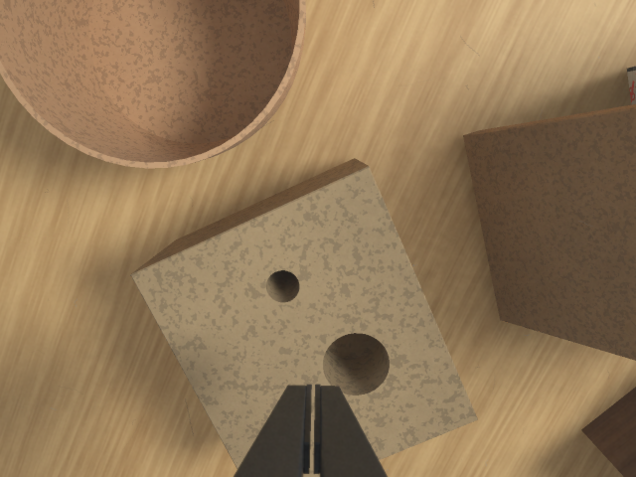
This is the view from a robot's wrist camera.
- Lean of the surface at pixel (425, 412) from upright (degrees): 90
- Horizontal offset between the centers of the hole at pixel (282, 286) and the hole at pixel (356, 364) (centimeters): 4
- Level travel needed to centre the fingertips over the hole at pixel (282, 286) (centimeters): 2
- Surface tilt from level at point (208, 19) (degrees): 0
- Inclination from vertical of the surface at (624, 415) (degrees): 0
